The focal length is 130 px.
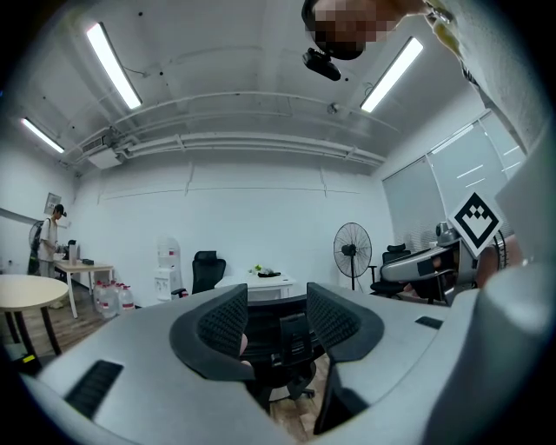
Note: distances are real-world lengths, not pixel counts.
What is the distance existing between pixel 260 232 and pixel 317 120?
280.9cm

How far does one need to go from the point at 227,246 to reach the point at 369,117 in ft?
12.06

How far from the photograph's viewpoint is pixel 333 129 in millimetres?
2922

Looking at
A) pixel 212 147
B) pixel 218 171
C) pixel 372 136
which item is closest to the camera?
pixel 212 147

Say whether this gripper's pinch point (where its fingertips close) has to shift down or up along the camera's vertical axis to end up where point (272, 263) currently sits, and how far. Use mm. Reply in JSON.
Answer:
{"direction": "down", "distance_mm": 706}

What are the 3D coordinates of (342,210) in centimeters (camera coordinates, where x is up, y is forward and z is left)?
(22.1, 282.4, -144.8)

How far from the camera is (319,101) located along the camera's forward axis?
1.68 metres

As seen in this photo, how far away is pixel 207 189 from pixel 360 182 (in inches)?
148.45

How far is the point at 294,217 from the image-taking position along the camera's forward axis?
254.9 centimetres

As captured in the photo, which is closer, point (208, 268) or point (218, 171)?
point (208, 268)

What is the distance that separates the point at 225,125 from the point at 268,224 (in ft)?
8.39

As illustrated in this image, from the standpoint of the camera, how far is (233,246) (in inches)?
86.39

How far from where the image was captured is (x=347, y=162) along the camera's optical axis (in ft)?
10.92

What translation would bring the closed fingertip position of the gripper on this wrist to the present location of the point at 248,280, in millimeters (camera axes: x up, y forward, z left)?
(-820, 1691, 445)

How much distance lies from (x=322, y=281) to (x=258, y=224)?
162.4 centimetres

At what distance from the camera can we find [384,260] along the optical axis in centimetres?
241.7

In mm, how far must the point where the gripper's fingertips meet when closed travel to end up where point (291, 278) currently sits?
1929

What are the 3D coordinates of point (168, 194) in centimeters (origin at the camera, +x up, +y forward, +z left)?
(53.2, 219.3, 224.5)

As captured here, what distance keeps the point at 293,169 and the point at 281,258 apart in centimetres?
196.4

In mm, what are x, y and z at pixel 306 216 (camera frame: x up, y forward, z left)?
(73, 2605, -546)

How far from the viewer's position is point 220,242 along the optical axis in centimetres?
216.9

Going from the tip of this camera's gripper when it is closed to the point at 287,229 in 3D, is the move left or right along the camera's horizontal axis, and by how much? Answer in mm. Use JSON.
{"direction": "right", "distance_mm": 162}

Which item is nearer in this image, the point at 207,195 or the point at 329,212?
the point at 207,195

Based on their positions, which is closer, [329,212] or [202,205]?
[202,205]

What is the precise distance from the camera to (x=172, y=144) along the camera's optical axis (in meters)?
1.90

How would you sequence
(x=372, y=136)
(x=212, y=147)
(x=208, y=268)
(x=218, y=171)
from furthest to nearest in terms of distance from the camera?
1. (x=372, y=136)
2. (x=218, y=171)
3. (x=212, y=147)
4. (x=208, y=268)

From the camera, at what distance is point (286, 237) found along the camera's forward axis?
2.41 m
